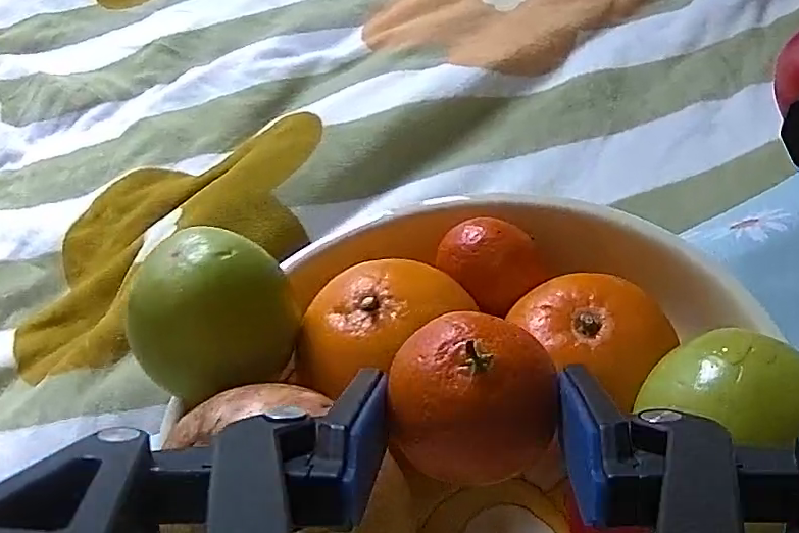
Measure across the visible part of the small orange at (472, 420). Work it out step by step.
True span: about 3.4 cm
Edges: (472, 312), (472, 486)
Span in pixels = 486 - 312 = 174 px
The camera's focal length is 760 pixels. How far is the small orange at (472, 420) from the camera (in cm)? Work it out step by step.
Distance = focal length * true span / span in pixels = 760 * 3.4 / 174 = 14.9 cm
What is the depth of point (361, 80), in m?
0.677
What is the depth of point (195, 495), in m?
0.094
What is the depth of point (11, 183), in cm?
66.7
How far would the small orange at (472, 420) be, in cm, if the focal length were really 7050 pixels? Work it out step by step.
Distance = focal length * true span / span in pixels = 7050 * 3.4 / 174 = 137.8 cm
